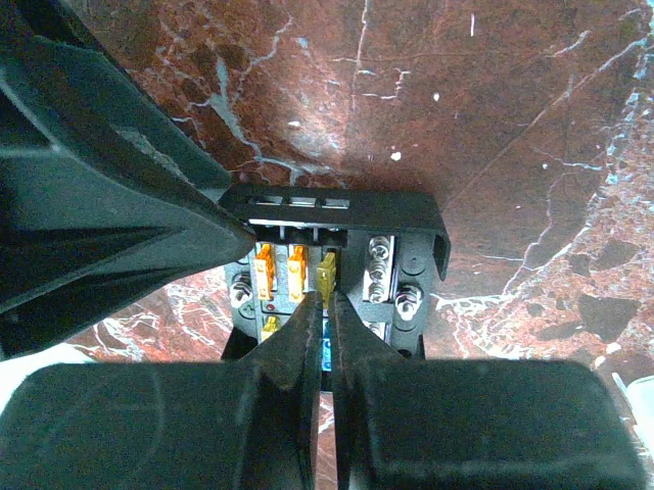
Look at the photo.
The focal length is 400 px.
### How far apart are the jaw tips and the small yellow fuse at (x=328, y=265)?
about 14 millimetres

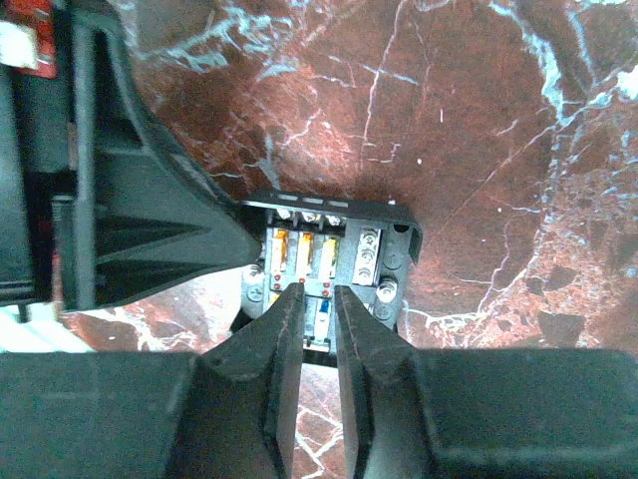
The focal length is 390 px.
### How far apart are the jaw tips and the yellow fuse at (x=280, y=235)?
about 44 millimetres

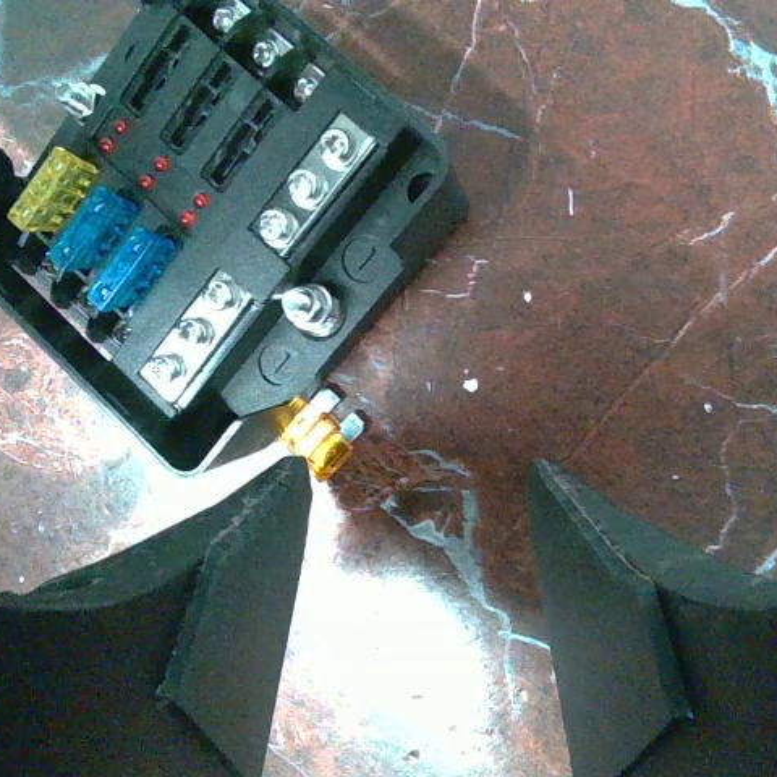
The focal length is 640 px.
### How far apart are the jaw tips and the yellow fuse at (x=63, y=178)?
about 94 millimetres

